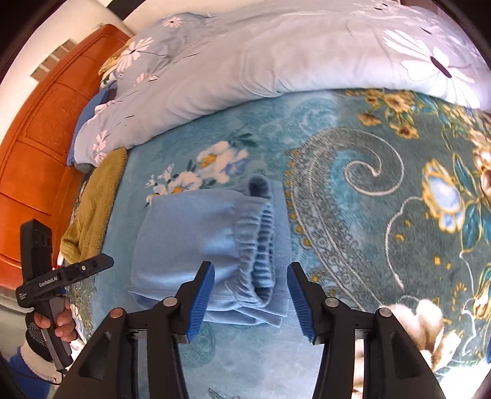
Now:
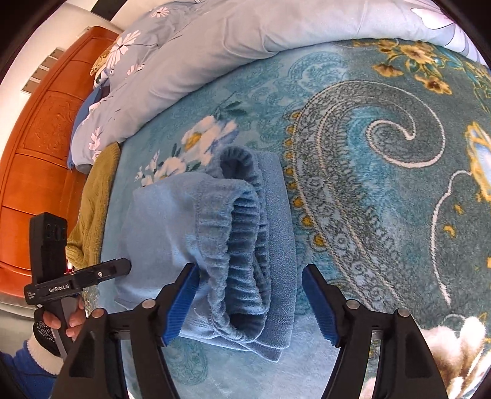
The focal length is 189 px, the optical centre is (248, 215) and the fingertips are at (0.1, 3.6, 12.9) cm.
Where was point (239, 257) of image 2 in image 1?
[262, 245]
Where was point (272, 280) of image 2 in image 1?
[275, 266]
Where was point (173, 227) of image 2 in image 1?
[205, 228]
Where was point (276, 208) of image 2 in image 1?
[280, 219]
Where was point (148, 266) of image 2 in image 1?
[170, 260]
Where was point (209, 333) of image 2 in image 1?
[229, 306]
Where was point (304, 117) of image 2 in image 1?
[301, 155]
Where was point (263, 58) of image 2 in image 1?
[272, 96]
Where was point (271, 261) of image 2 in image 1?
[275, 253]
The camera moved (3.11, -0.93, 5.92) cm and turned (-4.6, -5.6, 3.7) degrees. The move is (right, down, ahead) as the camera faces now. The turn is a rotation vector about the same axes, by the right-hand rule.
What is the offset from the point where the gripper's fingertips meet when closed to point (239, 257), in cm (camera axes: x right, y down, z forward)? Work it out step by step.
Match in image 1: (262, 245)
Lens distortion: small
Corrected for the turn = (262, 245) rotated by (4.6, 5.6, -3.7) degrees = (282, 228)
Shift in x = 282 − 239 = 43 px
Pixels from centre = 282 − 248 = 34 px
Depth = (focal length × move right − pixels from centre × move ahead) / shift = (189 × 3.11 − 34 × 5.92) / 43 = (587.79 − 201.28) / 43 = 386.51 / 43 = 9.0 cm
Right of the camera = (x − centre x) × depth / focal length = (239 − 248) × 9.0 / 189 = -0.4 cm
Down from the camera = (y − centre y) × depth / focal length = (257 − 215) × 9.0 / 189 = 2.0 cm
From the fingertips = (right, down, depth) − fingertips = (-0.4, 2.0, 9.0) − (0.1, 3.6, 12.9) = (-0.5, -1.6, -3.9) cm
Would the fingertips close on that exact spot? no
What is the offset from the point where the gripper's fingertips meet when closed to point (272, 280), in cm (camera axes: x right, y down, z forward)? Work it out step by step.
Match in image 1: (275, 266)
Lens distortion: small
Corrected for the turn = (275, 266) rotated by (4.6, 5.6, -3.7) degrees = (296, 248)
Shift in y = 248 − 280 = -32 px
Pixels from centre = 248 − 215 = 33 px
Depth = (focal length × move down − pixels from centre × move ahead) / shift = (189 × (-0.93) − 33 × 5.92) / (-32) = (-175.77 − 195.36) / (-32) = -371.13 / (-32) = 11.6 cm
Right of the camera ≈ 1.5 cm
Down from the camera ≈ 4.2 cm
From the fingertips = (right, down, depth) − fingertips = (1.5, 4.2, 11.6) − (0.1, 3.6, 12.9) = (1.4, 0.6, -1.3) cm
Would the fingertips close on that exact spot? yes
